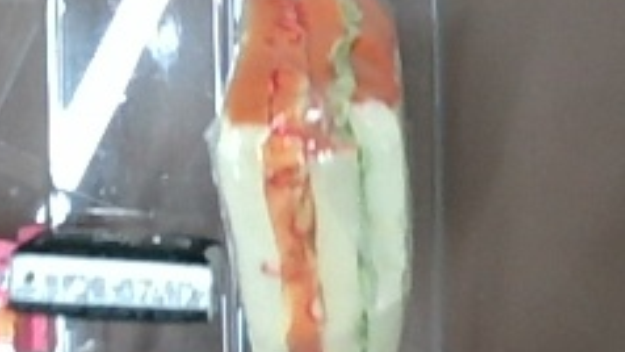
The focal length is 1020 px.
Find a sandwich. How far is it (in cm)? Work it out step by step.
Position in the image: (311, 145)
Edges: (222, 196), (408, 182)
Size in pixels = sqrt((408 - 222)**2 + (196 - 182)**2) = 187 px
Physical size ~ 5.1 cm
Depth = focal length * physical size / size in pixels = 1020 * 5.1 / 187 = 27.8 cm
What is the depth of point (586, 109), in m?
0.52
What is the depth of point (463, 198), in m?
0.52
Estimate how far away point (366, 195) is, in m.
0.28
